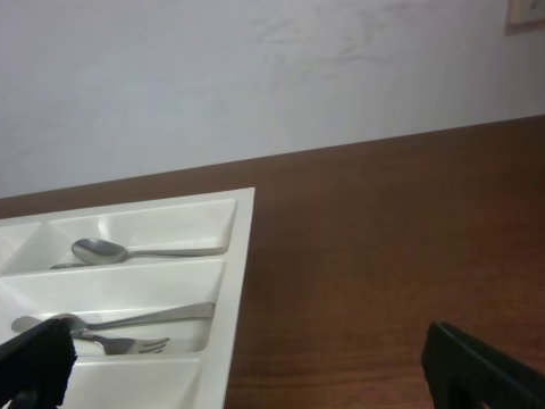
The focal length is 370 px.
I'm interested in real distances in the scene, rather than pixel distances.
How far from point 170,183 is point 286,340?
356 millimetres

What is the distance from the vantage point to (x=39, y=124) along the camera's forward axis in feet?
1.94

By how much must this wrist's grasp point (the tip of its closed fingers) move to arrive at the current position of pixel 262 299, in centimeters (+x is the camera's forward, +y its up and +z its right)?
(24.1, -5.2, -0.2)

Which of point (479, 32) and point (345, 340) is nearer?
point (345, 340)

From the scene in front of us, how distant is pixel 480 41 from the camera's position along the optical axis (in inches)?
20.88

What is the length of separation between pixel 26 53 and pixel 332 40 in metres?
0.47

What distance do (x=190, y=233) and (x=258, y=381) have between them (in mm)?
201

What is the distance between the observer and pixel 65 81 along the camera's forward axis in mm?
561

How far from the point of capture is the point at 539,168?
454 millimetres

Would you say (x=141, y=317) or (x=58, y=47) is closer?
(x=141, y=317)

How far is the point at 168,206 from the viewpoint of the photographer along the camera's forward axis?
412mm

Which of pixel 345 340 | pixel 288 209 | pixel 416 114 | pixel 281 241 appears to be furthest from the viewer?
pixel 416 114

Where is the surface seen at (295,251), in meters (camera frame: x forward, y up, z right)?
(0.388, -0.049, 0.023)

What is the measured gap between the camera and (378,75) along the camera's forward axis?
0.56 m

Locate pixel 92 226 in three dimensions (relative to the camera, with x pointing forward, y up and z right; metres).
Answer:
(0.424, -0.027, -0.216)

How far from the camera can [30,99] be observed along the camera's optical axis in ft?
1.88

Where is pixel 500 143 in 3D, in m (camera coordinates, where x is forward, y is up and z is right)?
(0.522, 0.083, 0.307)

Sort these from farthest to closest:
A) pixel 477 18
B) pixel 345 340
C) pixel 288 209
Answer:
pixel 477 18 → pixel 288 209 → pixel 345 340

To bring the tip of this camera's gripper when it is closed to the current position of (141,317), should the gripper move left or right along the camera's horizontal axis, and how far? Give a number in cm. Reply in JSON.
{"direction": "left", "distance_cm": 11.3}

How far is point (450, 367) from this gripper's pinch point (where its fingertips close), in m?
0.05

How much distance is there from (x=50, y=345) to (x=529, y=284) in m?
0.35

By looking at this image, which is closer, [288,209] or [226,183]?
[288,209]

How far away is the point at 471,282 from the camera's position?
32.1cm

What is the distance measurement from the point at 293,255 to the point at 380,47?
0.34 m

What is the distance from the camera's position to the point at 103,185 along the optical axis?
60.9cm

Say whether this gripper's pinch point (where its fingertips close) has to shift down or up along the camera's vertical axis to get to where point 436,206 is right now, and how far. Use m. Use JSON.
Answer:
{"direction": "up", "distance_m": 0.033}

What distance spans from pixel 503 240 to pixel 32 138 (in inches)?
27.30
